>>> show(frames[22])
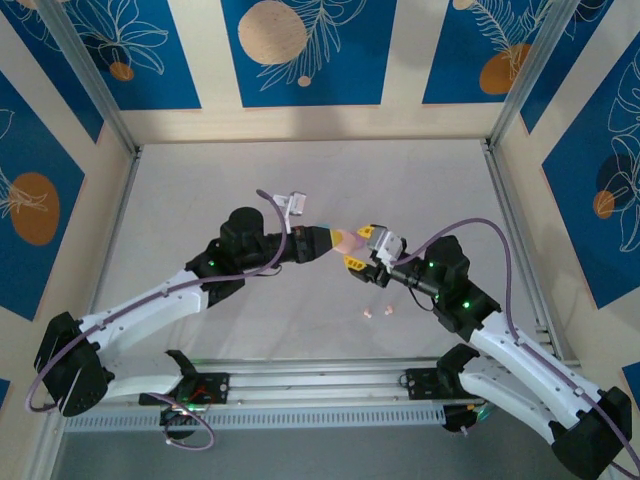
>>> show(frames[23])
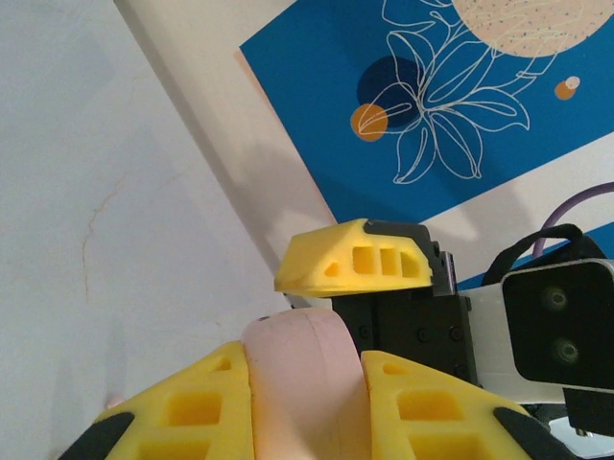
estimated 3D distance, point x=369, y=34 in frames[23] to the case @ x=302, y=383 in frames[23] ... 62.0cm.
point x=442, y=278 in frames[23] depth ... 17.0cm.
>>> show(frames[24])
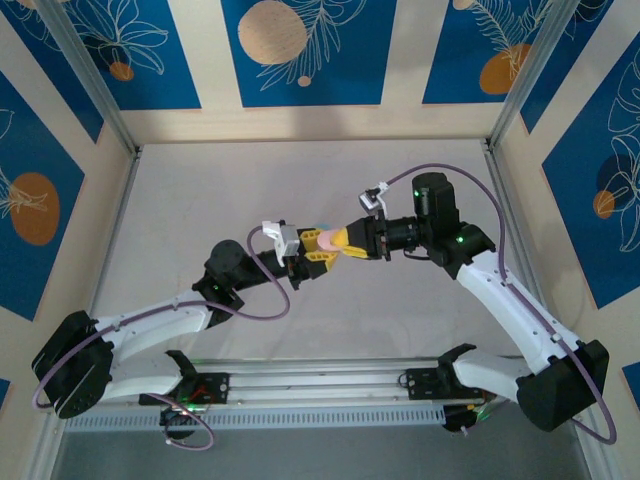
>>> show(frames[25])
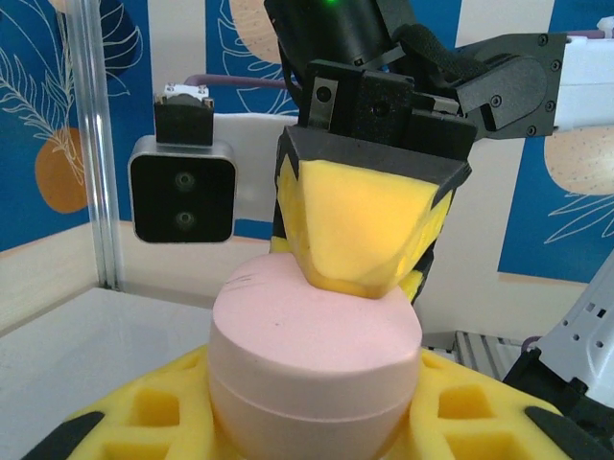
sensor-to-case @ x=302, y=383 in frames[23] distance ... 7.9cm.
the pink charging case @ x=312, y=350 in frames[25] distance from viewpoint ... 5.8cm.
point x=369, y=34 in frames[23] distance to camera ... 58.9cm.
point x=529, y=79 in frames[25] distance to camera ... 19.4cm.
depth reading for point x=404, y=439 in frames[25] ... 6.1cm.
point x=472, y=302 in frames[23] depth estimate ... 17.4cm.
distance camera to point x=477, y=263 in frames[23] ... 63.2cm.
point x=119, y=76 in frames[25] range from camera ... 71.4cm.
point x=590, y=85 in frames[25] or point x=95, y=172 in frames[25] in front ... Point x=590, y=85 in frames[25].
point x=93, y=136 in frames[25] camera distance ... 73.4cm.
